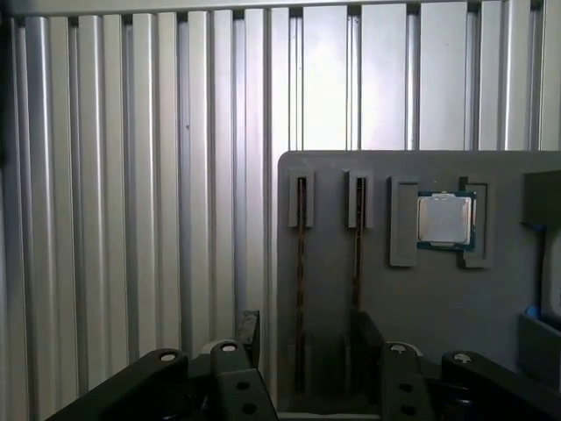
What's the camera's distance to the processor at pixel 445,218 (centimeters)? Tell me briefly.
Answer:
21.8 cm, roughly.
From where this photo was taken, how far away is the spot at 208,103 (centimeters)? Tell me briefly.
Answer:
Its depth is about 24.1 cm.
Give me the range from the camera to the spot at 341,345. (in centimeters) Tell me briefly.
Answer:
It's about 23.5 cm away.
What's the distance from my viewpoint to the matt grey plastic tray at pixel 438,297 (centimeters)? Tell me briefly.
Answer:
Maybe 22.9 cm.
